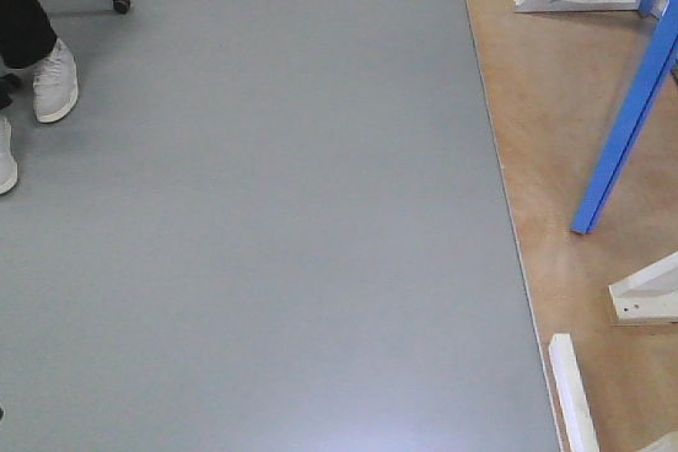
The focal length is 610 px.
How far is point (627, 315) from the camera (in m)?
1.336
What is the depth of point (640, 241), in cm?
149.8
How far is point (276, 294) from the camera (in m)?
1.424
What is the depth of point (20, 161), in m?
1.645
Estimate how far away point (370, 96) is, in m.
1.838
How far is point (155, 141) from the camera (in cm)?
176.6
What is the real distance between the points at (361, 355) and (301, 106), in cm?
79.4
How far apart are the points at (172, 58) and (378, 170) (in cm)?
82.9
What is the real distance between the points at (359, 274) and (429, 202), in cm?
27.4
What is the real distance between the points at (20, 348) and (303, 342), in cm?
62.0
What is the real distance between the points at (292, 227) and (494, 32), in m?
0.959
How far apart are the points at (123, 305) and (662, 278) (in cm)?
121.7
